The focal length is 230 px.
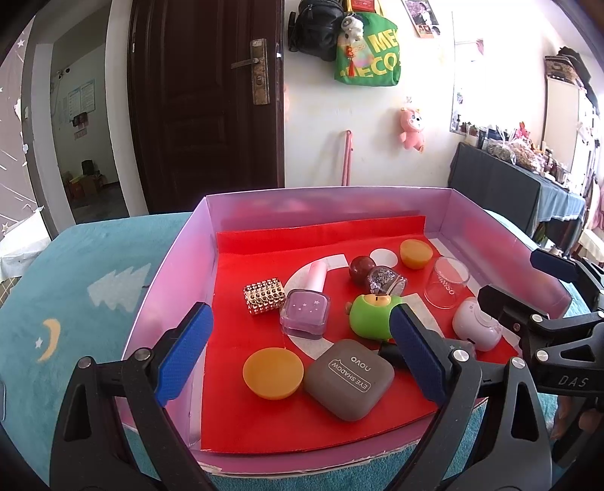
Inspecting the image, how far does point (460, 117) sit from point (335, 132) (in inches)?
34.30

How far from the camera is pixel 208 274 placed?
21.6 cm

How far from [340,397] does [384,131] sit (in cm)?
128.5

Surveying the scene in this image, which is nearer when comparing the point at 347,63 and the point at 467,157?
the point at 347,63

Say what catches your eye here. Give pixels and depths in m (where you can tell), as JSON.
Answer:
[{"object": "green apple toy", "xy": [372, 315], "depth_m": 0.149}, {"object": "purple bottle", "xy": [305, 315], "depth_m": 0.165}, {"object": "studded gold box", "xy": [264, 298], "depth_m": 0.179}, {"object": "teal cloth", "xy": [76, 287]}, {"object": "shallow pink box", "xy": [170, 261], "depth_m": 0.144}, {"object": "grey eye-shadow case", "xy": [349, 383], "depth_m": 0.117}]

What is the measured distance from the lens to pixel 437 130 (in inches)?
43.96

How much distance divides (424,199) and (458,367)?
253 millimetres

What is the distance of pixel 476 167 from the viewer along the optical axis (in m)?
1.019

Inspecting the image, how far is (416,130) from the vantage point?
3.335 feet

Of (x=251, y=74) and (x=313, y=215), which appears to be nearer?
(x=313, y=215)

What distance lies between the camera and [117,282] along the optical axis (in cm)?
21.0

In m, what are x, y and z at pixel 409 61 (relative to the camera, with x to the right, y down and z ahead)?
(0.593, -0.975, 0.880)

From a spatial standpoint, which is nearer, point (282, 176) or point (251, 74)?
point (251, 74)

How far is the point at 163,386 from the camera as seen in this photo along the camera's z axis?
0.057 meters

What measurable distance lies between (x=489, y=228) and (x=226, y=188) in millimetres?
959

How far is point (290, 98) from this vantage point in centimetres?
98.5

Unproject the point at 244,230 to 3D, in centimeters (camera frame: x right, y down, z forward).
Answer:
(-5.8, -1.1, 24.2)

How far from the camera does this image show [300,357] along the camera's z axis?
15.4cm
